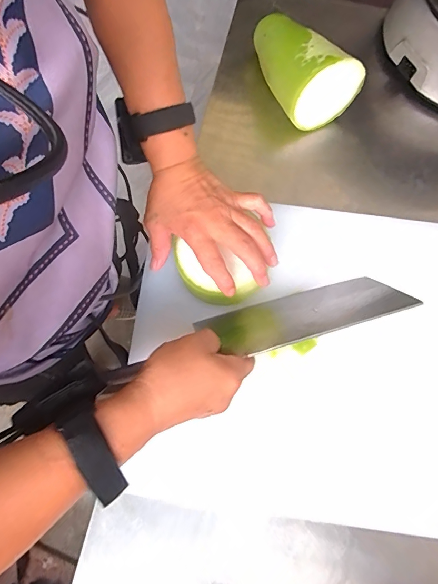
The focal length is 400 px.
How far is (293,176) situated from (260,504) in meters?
0.377

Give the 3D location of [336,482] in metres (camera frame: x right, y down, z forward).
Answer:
(0.116, 0.187, 0.444)

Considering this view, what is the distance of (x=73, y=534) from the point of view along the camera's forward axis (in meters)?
1.117

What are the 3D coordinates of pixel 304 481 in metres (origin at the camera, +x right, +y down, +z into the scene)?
(0.083, 0.185, 0.441)

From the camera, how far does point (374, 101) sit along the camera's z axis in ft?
2.024

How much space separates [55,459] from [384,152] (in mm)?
546

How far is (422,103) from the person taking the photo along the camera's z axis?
571 millimetres

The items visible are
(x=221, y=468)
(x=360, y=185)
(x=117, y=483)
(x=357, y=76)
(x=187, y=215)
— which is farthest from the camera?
(x=360, y=185)

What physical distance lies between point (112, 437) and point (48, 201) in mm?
160

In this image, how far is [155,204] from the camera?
15.33 inches

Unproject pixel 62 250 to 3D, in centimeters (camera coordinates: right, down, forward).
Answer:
(-11.1, -3.0, 27.3)

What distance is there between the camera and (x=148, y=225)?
15.68 inches

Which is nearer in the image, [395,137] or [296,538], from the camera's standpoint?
[296,538]

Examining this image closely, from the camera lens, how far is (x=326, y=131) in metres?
0.554

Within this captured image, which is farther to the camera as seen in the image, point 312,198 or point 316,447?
point 312,198

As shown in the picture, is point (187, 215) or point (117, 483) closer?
point (117, 483)

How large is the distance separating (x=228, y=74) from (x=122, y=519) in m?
0.578

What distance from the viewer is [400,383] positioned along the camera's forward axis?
475 mm

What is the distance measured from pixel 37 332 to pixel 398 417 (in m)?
0.390

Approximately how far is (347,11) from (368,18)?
3.5 cm

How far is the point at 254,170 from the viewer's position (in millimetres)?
538

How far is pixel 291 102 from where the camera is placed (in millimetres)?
492

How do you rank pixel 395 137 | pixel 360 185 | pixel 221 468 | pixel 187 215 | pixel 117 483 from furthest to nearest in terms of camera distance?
pixel 395 137 → pixel 360 185 → pixel 221 468 → pixel 187 215 → pixel 117 483
